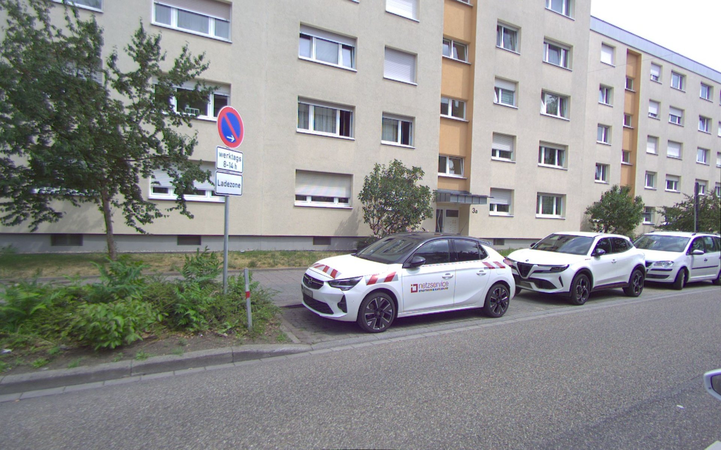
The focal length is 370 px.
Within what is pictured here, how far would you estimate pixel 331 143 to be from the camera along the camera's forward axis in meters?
15.1

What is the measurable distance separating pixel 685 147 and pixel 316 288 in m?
40.9

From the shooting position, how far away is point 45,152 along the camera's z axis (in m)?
9.30

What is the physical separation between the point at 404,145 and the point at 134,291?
1355 cm

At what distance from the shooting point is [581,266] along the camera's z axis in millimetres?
8227

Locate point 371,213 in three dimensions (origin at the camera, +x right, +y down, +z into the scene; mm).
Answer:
(305, -515, 13914)

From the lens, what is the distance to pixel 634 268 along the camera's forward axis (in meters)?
9.48

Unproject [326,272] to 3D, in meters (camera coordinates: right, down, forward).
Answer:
(-0.55, 0.65, 5.62)

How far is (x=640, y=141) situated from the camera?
29.6 m

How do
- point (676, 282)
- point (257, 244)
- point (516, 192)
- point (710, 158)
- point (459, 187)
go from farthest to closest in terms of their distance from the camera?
point (710, 158) > point (516, 192) > point (459, 187) > point (257, 244) > point (676, 282)

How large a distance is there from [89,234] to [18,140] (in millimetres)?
4192

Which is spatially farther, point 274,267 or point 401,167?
point 401,167

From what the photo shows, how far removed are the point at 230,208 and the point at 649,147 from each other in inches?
1330

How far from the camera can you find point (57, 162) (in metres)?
8.01

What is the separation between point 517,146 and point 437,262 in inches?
634

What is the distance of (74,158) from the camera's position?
842 cm

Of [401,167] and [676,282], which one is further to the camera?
[401,167]

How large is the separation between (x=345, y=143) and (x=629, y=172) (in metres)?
26.0

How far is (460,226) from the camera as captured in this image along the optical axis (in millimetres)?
18820

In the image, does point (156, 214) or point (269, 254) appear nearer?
point (156, 214)

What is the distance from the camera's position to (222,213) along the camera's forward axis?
13.3 meters

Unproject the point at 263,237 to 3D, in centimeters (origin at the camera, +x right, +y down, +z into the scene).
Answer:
(-383, 34, 1410)

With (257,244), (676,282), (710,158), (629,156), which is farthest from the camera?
(710,158)
